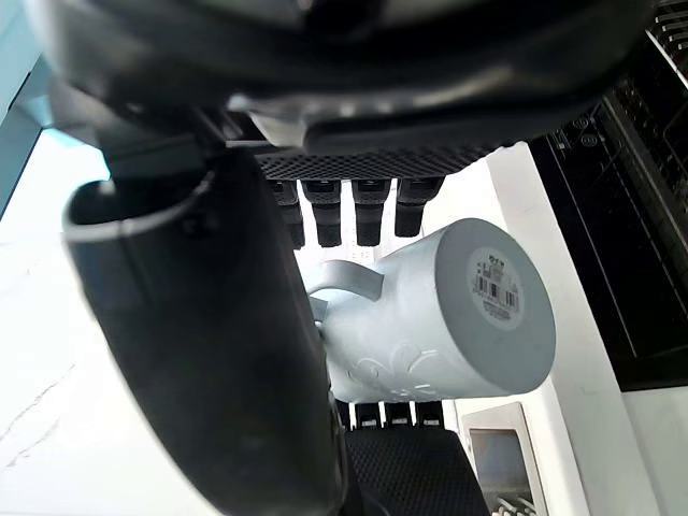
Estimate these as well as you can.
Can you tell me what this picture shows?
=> A close-up from a gripper's camera shows its black parts around a pale mug with a barcode sticker on its base, above a white surface.
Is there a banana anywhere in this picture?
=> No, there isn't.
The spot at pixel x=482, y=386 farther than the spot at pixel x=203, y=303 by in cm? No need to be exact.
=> 6
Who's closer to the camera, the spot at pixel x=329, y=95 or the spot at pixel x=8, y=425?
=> spot at pixel x=329, y=95
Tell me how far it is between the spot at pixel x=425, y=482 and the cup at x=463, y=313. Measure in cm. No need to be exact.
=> 10
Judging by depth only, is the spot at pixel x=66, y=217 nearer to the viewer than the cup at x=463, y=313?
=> yes
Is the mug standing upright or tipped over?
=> Tipped over, with its base showing
